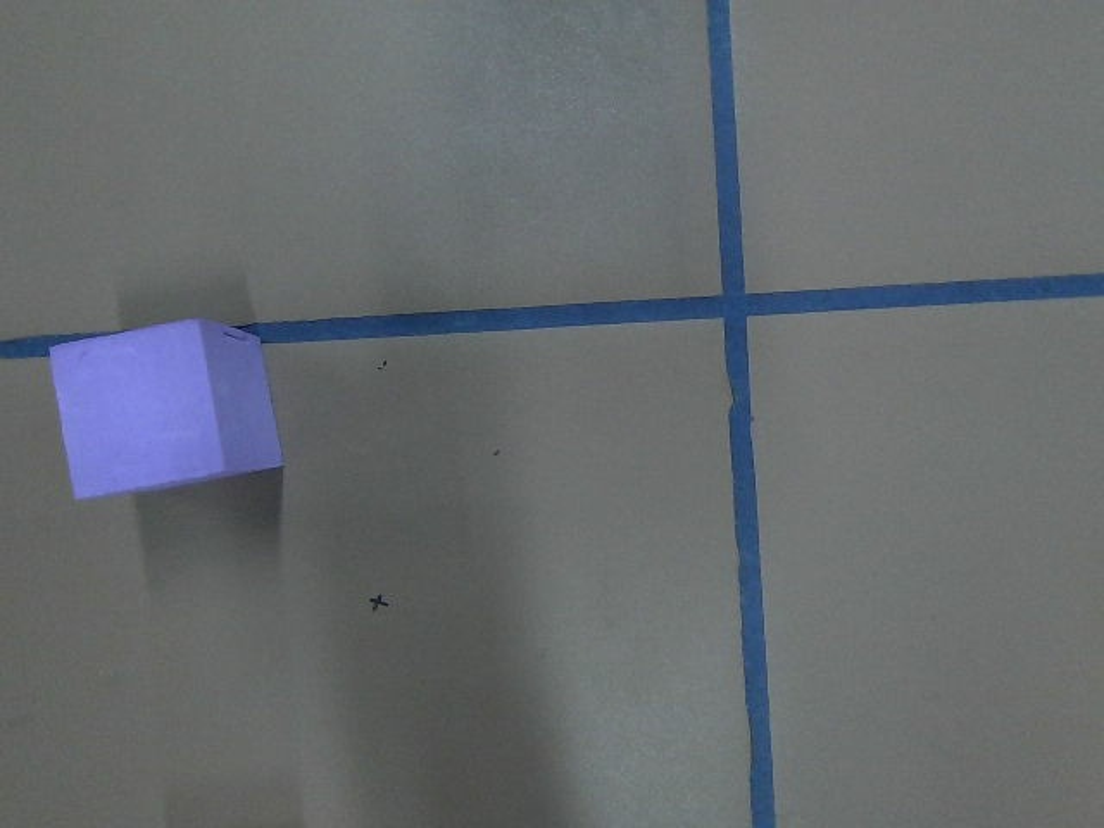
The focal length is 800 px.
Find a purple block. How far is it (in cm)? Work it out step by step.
Location: (163, 404)
Edges: (150, 328), (179, 484)
Size in the image = √((179 − 150)² + (484 − 328)²) = 159 px
Real size ≈ 6.0 cm
Depth = focal length × real size ÷ size in the image = 800 × 6.0 ÷ 159 = 30.2 cm
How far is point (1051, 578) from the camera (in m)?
0.348
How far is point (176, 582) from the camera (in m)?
0.357
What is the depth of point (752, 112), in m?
0.356
